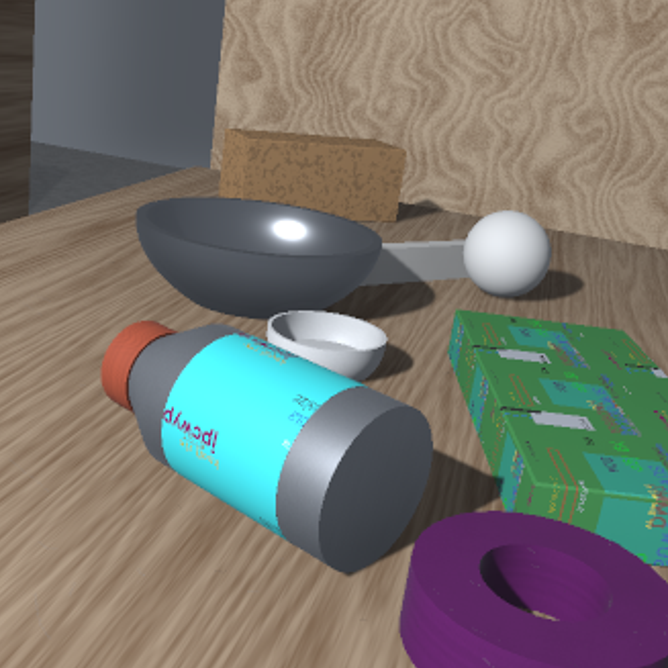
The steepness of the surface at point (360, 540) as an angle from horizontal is 90°.
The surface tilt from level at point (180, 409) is 73°.
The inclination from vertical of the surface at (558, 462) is 90°.
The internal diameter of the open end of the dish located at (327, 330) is 2 in.
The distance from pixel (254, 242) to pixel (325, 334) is 5 in.
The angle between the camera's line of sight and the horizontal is 19°.
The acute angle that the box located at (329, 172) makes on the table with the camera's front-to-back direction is 61°.
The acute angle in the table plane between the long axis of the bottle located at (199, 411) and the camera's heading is 51°.
